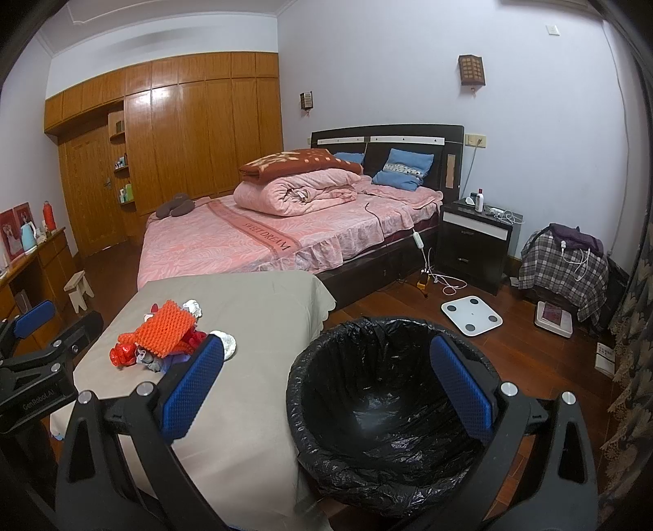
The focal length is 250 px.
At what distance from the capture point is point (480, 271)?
1.359 meters

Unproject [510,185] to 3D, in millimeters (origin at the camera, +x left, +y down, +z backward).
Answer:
(-1244, -559, -1298)

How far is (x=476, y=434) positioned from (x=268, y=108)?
3.976 meters

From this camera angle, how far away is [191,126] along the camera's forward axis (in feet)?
8.371

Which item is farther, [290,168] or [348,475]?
[290,168]

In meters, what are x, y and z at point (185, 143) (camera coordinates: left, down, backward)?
(1.864, -1.632, -2.604)

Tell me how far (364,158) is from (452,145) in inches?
36.61

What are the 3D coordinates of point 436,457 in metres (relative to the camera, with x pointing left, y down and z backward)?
(-0.185, 0.324, -0.304)

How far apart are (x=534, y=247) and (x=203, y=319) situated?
1607 millimetres

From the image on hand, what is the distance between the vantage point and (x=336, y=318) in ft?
4.175

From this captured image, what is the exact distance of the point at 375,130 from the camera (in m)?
2.043

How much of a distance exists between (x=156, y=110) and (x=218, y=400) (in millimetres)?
3509

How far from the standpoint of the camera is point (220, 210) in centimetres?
169.7

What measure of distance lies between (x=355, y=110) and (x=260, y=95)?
1723 millimetres

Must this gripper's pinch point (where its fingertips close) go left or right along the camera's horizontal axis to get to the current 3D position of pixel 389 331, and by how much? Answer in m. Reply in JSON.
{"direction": "right", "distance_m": 0.115}

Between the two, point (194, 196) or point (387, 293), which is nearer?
point (387, 293)

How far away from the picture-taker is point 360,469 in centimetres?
21.4

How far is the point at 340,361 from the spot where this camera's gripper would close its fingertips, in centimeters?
32.4

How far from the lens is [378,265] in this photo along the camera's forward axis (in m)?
1.403

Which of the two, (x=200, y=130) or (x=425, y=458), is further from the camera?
(x=200, y=130)

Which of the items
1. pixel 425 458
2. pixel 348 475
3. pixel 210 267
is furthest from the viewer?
pixel 210 267

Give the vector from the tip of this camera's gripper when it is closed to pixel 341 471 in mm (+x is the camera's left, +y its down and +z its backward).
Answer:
(-14, 186, -76)

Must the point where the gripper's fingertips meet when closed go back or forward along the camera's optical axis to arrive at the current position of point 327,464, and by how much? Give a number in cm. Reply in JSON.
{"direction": "forward", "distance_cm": 8.5}

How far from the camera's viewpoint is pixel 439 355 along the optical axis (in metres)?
0.103

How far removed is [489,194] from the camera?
1.453m

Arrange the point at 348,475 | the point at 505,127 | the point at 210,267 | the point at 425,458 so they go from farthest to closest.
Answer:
1. the point at 505,127
2. the point at 210,267
3. the point at 425,458
4. the point at 348,475

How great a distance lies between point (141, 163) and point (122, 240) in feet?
4.009
